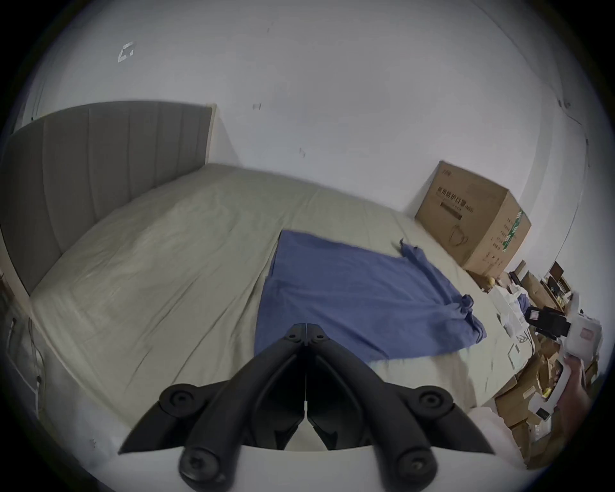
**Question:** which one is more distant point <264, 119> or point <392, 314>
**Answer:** point <264, 119>

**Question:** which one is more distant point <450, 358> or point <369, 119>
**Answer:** point <369, 119>

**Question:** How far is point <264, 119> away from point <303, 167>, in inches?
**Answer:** 15.0

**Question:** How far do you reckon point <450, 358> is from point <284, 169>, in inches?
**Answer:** 45.6

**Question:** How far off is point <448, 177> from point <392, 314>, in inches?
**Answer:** 43.9

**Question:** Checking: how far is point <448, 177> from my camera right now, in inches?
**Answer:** 36.0

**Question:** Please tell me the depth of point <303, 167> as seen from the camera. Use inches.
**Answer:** 41.2

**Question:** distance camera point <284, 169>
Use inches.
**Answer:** 41.3

